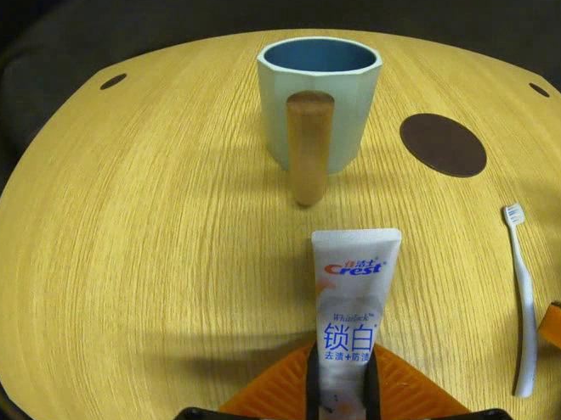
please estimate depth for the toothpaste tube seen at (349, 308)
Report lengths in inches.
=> 4.4 inches.
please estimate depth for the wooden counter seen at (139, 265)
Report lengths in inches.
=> 6.9 inches.
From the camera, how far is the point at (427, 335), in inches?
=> 5.1 inches.
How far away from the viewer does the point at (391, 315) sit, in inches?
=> 5.5 inches.
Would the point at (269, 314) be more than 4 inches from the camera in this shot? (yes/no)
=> Yes.
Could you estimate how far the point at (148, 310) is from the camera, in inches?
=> 6.2 inches.
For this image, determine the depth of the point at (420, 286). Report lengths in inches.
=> 5.8 inches.
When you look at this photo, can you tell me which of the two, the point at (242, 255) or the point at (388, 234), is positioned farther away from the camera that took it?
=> The point at (242, 255).
